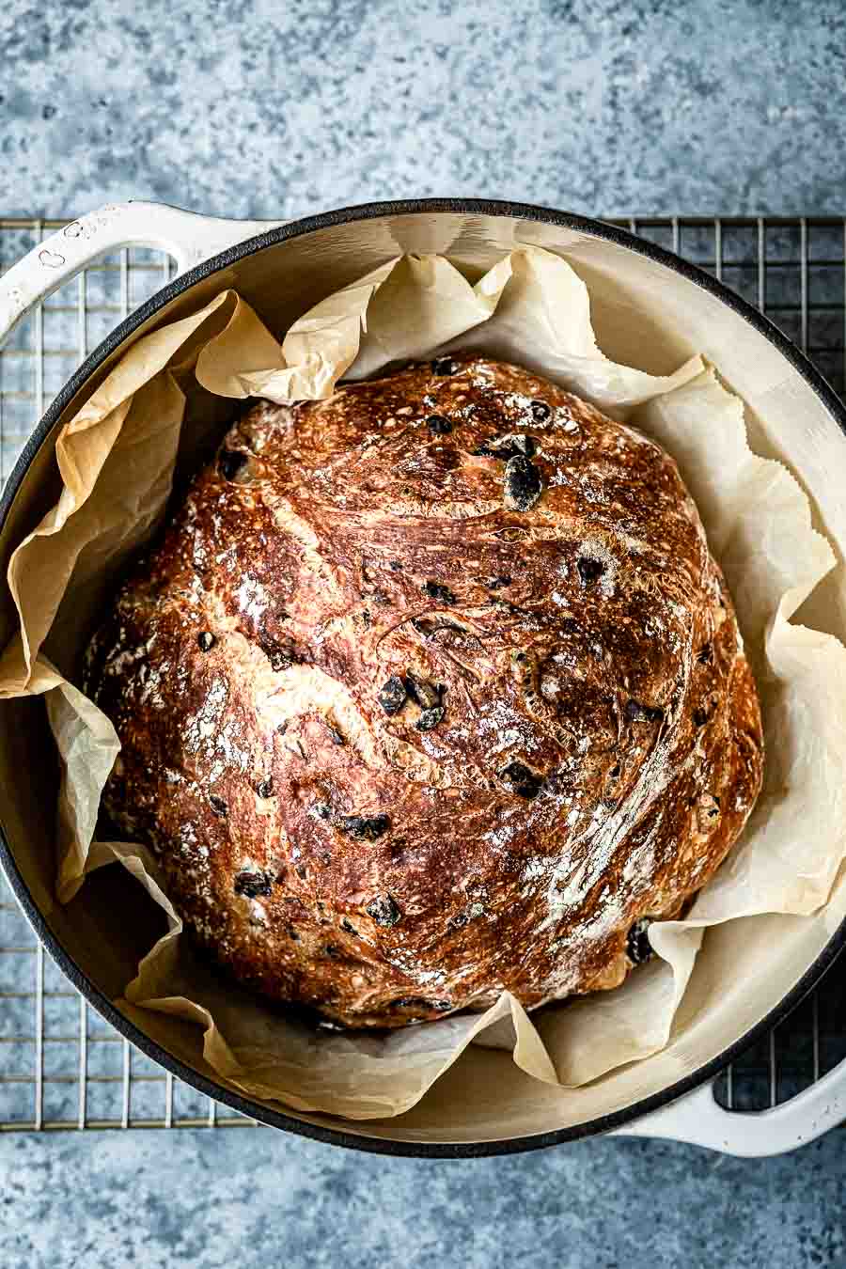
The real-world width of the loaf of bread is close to 7.7 inches.
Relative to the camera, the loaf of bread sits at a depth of 20.8 inches.
